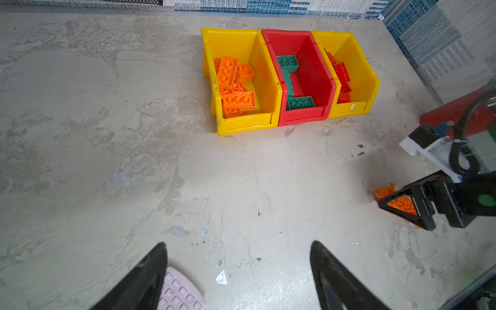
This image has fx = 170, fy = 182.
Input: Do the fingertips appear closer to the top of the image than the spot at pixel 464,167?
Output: No.
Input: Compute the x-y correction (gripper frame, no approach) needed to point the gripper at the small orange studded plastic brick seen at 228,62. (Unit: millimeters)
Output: The sideways and vertical offset from the gripper's axis to the small orange studded plastic brick seen at 228,62 is 14 mm to the left and 78 mm up.
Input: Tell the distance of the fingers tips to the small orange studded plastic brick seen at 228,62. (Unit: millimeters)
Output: About 316 mm from the small orange studded plastic brick seen at 228,62.
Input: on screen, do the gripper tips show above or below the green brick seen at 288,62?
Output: The gripper tips appear below the green brick seen at 288,62 in the picture.
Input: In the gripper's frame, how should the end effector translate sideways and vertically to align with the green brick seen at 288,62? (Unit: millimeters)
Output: In the gripper frame, pointing the fingers straight at the green brick seen at 288,62 calls for a shift of 126 mm to the right and 75 mm up.
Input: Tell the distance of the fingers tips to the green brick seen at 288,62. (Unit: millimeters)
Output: About 422 mm from the green brick seen at 288,62.
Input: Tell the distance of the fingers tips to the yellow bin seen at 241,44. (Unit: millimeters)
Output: About 362 mm from the yellow bin seen at 241,44.
